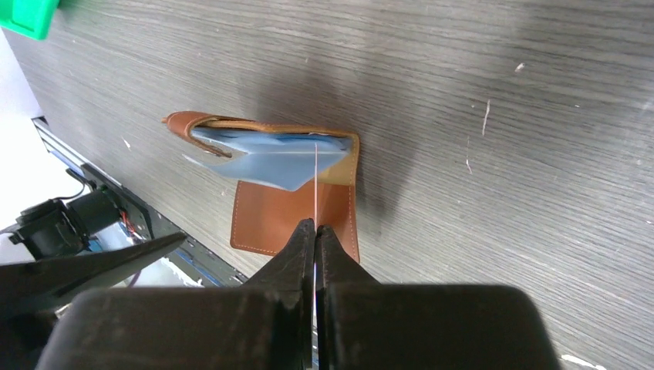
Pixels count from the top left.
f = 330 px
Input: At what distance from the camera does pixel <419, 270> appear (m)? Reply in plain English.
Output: The camera is separated from pixel <419, 270> by 0.221 meters.
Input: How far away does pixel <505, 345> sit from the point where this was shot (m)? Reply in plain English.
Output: The range from the camera to pixel <505, 345> is 0.031 meters.
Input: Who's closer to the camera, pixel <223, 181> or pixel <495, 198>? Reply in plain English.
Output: In the depth comparison of pixel <223, 181> and pixel <495, 198>, the closer one is pixel <495, 198>.
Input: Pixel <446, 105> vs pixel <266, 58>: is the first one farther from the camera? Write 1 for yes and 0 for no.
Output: 0
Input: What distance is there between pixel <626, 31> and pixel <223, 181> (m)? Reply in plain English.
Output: Pixel <626, 31> and pixel <223, 181> sit about 0.294 meters from each other.
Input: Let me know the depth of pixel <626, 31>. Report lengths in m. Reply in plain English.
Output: The estimated depth of pixel <626, 31> from the camera is 0.112 meters.
